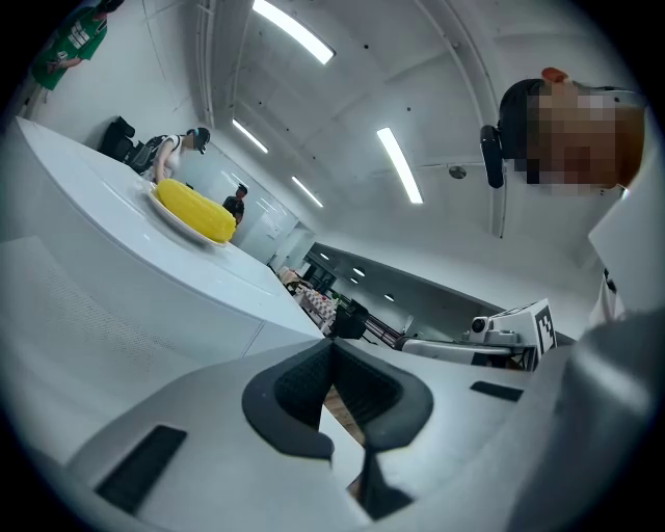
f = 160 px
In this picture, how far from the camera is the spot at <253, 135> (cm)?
299.8

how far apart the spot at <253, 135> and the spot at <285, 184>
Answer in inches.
73.9

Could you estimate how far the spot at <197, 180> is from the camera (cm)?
334.3

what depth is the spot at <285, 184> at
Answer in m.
4.743

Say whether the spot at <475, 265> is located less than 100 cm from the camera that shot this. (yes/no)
no

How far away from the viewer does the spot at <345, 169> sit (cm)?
371.2

